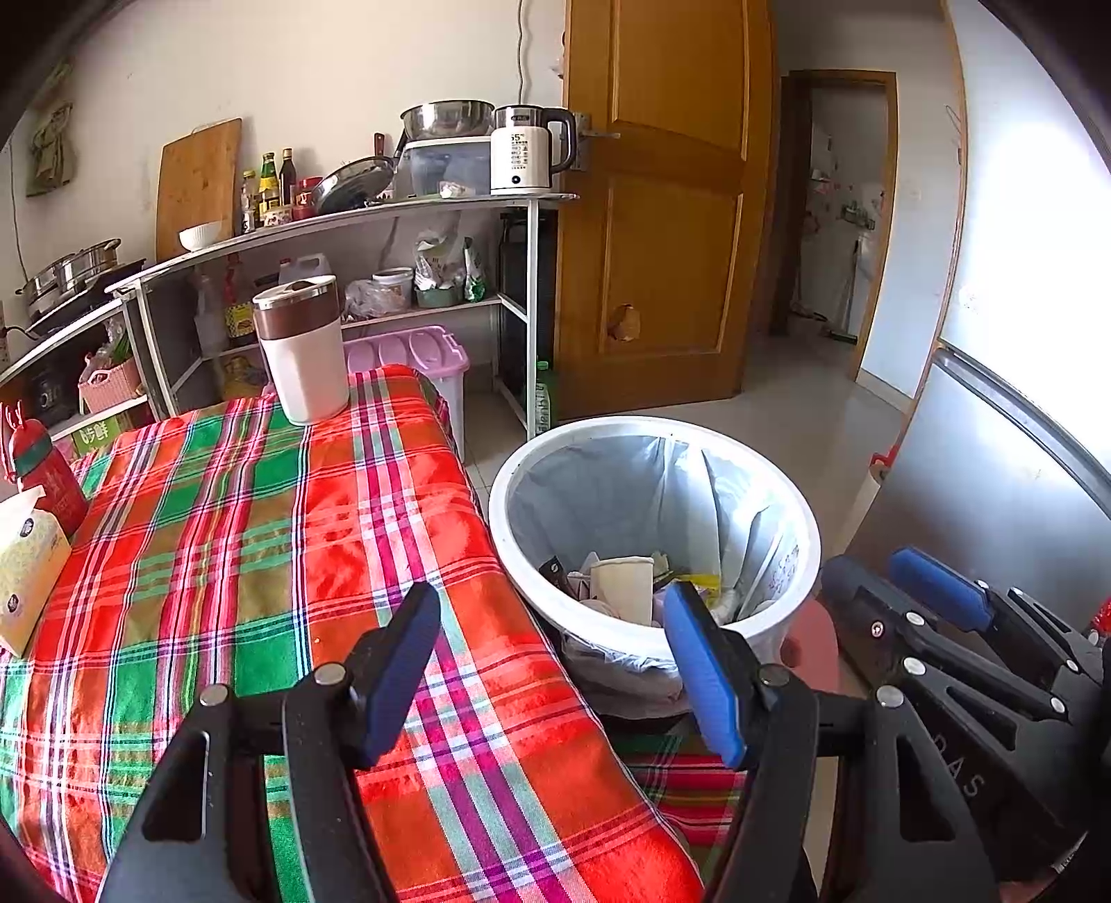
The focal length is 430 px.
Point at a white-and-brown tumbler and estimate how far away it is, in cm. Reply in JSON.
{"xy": [302, 346], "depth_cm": 32.9}
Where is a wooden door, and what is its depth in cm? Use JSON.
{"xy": [659, 208], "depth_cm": 107.2}
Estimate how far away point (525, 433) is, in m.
1.33
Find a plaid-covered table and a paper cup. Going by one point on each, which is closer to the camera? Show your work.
Plaid-covered table: at (228, 528), depth ≈ 25.3 cm
Paper cup: at (624, 586), depth ≈ 30.4 cm
Depths: 25.3 < 30.4
Closer to the camera: plaid-covered table
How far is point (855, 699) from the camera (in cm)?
6.3
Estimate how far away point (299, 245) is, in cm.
98.9
